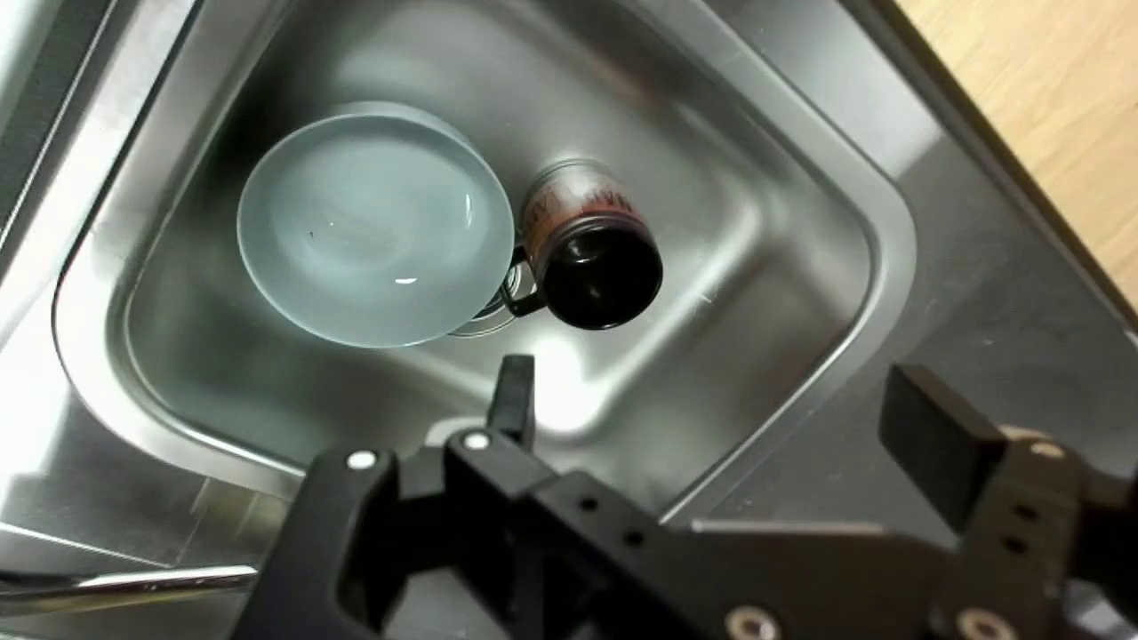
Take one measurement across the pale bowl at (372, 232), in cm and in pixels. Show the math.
True span ~ 18.6 cm
Edge pixels: (236, 229), (514, 229)
Span in the image = 514 - 236 = 278 px
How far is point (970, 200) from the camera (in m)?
0.431
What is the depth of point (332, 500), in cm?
9.9
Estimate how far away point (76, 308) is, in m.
0.353
